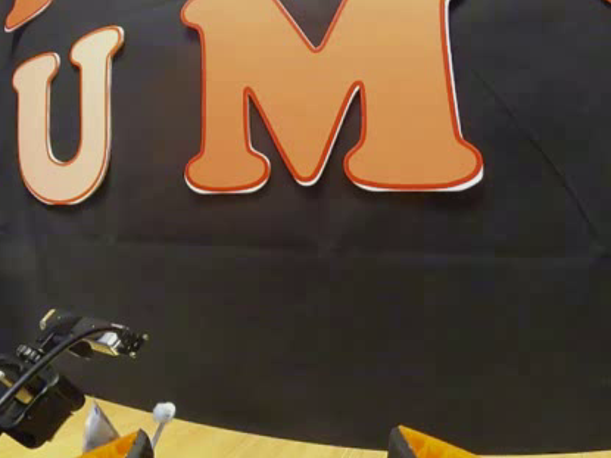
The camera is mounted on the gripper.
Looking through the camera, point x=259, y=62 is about 53.2 centimeters away.
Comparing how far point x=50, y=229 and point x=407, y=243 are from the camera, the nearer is point x=407, y=243.
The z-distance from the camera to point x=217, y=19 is 55.2 centimeters.
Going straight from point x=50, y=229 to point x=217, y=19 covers 47.0 centimeters.
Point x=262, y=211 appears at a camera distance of 55.6 centimeters.
